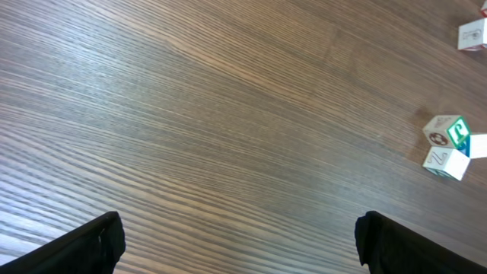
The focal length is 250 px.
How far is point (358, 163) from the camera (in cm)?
29.9
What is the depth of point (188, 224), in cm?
25.8
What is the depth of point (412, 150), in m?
0.32
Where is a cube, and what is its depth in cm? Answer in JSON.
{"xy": [447, 129], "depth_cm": 28.8}
